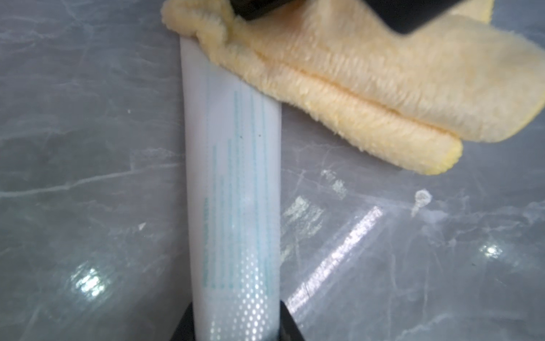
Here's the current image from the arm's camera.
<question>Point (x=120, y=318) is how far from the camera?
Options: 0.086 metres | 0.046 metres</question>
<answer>0.086 metres</answer>
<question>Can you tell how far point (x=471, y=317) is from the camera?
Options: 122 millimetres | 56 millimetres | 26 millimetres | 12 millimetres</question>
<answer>122 millimetres</answer>
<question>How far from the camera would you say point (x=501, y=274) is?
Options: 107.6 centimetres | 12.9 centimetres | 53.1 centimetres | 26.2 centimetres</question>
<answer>12.9 centimetres</answer>
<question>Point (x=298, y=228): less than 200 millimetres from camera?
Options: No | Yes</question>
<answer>Yes</answer>
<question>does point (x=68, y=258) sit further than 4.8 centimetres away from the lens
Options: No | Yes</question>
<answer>Yes</answer>
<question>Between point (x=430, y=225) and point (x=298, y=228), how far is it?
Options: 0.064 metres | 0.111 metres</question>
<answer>0.064 metres</answer>
